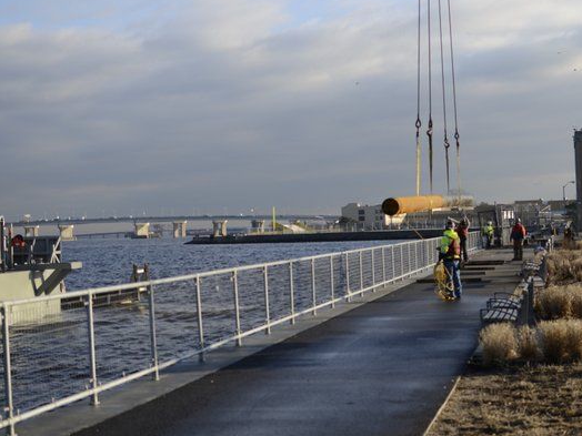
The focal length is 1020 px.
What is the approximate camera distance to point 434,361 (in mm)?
12824

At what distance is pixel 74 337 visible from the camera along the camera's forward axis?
11424 millimetres

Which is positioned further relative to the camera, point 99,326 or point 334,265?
point 334,265

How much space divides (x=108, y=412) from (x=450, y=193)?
19343 millimetres

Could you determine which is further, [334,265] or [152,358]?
[334,265]

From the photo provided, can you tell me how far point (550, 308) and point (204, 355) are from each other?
21.6ft

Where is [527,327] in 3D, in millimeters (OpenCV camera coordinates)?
(3022, 1409, 13037)

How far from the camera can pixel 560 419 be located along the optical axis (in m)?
8.88

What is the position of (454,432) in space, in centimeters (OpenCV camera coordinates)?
(138, 180, 859)

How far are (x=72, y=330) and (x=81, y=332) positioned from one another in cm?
15

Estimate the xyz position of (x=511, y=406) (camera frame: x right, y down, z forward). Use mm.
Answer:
(2072, 1775, 9589)

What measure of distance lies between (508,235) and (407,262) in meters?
36.1

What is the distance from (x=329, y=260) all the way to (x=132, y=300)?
9108 mm

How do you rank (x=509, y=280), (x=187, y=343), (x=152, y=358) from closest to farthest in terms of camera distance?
(x=152, y=358) → (x=187, y=343) → (x=509, y=280)

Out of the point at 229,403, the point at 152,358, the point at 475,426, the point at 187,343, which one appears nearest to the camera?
the point at 475,426

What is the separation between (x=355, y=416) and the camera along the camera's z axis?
9.36 meters

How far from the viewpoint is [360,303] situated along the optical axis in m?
22.7

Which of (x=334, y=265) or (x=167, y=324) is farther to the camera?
(x=334, y=265)

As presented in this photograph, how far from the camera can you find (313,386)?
11.1m

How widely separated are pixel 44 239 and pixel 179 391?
123 feet

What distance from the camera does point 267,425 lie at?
910cm

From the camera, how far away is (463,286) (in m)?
27.4

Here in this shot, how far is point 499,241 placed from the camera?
62.0 metres
